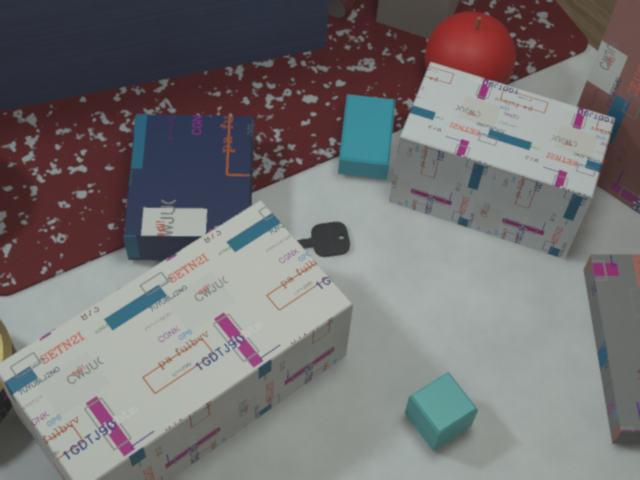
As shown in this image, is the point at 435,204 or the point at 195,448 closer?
the point at 195,448

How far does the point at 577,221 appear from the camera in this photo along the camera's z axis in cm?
66.7

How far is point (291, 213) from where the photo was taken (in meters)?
0.714

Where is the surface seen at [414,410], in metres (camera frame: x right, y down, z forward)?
(0.053, 0.095, 0.629)

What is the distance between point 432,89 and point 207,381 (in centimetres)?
22.9

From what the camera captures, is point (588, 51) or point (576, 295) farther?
point (588, 51)

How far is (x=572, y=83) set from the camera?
778mm

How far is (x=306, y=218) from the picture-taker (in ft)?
2.339

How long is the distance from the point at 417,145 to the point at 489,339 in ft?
0.407

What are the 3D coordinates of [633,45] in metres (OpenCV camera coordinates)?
(0.175, -0.109, 0.628)

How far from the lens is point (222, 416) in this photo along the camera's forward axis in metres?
0.602

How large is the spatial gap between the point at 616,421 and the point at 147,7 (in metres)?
0.375

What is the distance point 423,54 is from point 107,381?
13.36 inches

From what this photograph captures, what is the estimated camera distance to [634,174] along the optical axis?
2.300 ft

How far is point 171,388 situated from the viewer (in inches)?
22.75

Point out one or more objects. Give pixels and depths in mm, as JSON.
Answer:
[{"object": "block", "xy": [366, 137], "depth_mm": 720}, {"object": "key", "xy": [328, 239], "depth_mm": 702}]

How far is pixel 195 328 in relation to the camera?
1.955 ft

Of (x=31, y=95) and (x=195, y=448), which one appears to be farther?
(x=31, y=95)
